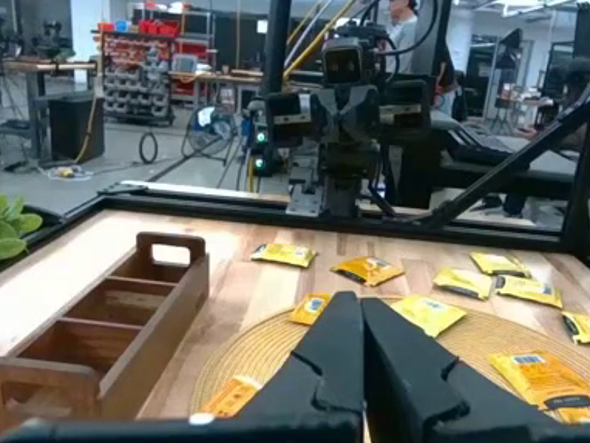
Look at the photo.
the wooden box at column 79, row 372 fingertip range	9.9 inches
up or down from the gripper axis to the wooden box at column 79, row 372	down
